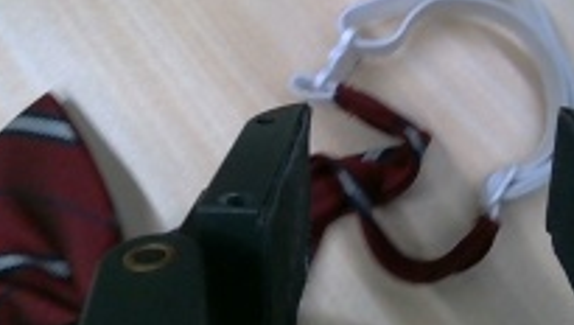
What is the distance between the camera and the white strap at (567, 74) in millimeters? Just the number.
147
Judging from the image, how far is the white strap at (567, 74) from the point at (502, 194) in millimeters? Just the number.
36
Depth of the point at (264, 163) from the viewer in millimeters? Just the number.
85
